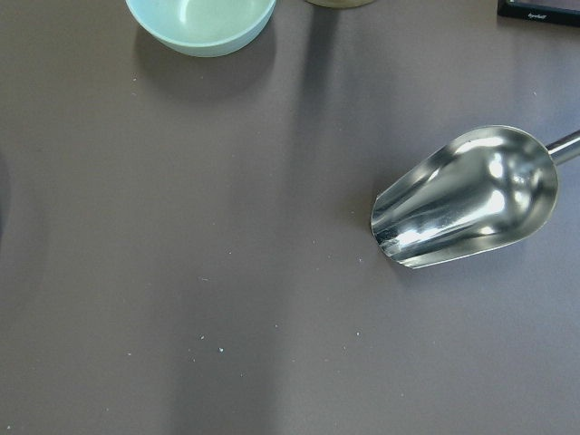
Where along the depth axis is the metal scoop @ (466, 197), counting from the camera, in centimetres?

Around 34.4 centimetres

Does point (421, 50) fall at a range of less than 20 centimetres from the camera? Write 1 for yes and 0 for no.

0

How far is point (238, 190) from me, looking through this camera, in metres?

Around 0.377 metres

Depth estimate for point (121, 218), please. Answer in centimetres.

Around 37.6 centimetres

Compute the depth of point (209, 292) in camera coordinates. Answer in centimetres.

Around 36.5 centimetres

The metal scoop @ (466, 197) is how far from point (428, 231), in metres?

Around 0.041 metres

